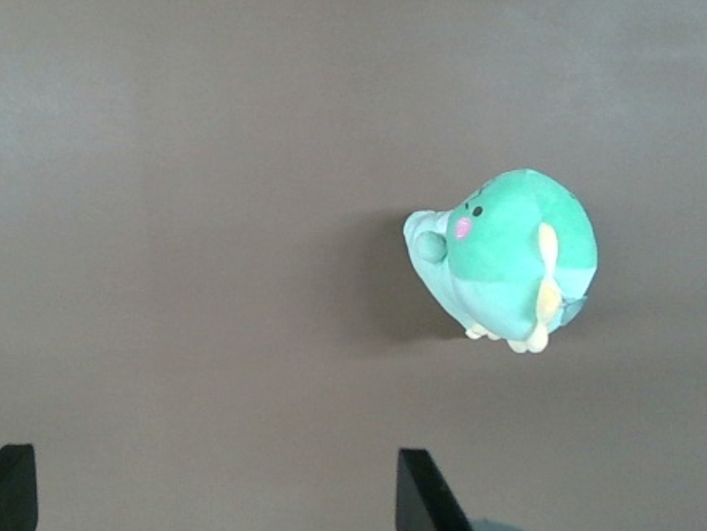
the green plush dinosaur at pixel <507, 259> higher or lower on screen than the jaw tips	higher
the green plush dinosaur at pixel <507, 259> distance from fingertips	0.32 m
